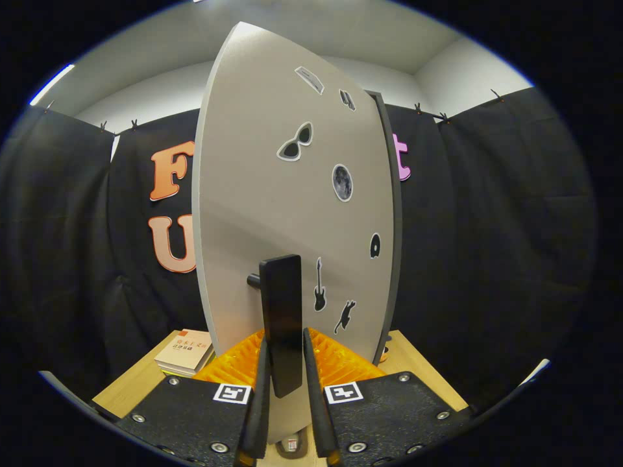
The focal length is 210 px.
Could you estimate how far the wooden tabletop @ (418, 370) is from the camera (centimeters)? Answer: 49.4 cm
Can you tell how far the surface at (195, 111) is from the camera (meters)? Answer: 0.741 m
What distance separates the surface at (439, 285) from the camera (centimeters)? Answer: 96.5 cm
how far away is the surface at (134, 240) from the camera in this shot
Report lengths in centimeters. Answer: 75.6 cm
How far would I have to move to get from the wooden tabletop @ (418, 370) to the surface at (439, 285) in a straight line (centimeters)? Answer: 60.6 cm
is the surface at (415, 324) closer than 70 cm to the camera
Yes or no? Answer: no
